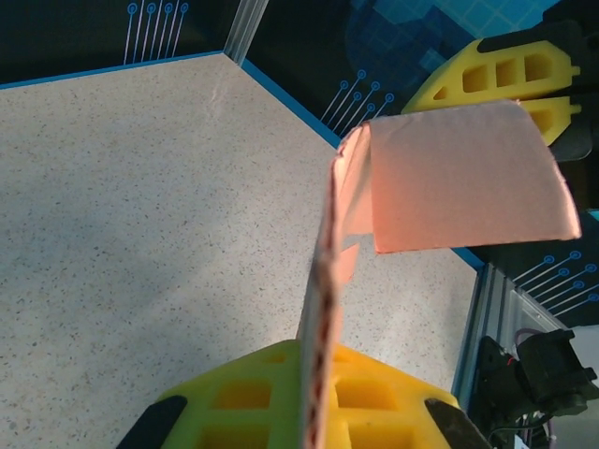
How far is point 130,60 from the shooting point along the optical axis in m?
0.62

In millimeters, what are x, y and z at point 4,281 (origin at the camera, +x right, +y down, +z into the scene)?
(-271, 52, 330)

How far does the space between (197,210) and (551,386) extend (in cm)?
48.7

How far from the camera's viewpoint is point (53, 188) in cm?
40.9

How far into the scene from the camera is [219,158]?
0.57 m

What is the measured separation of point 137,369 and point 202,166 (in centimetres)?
30.2

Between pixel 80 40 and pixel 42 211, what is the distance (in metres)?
0.29

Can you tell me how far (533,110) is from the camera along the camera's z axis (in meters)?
0.15

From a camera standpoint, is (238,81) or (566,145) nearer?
(566,145)

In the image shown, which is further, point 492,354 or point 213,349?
point 492,354

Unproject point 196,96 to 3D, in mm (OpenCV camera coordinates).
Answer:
(-182, -224, 640)

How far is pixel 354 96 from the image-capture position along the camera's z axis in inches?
29.72

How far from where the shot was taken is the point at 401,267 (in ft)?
2.03

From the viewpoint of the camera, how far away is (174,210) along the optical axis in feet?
1.54

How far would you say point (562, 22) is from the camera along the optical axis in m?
0.14

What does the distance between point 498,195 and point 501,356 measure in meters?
0.60

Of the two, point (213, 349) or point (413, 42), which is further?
point (413, 42)

